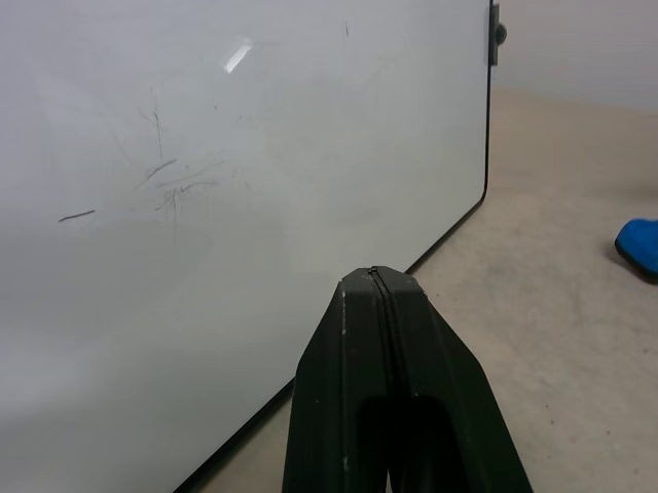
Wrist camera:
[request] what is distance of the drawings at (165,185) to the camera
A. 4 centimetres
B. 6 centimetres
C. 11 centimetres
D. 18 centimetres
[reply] C. 11 centimetres
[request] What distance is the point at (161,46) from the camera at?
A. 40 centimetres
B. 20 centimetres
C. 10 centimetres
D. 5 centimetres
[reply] C. 10 centimetres
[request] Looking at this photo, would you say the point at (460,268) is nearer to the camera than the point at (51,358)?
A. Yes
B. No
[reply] B. No
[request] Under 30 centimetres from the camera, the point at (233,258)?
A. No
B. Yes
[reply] B. Yes
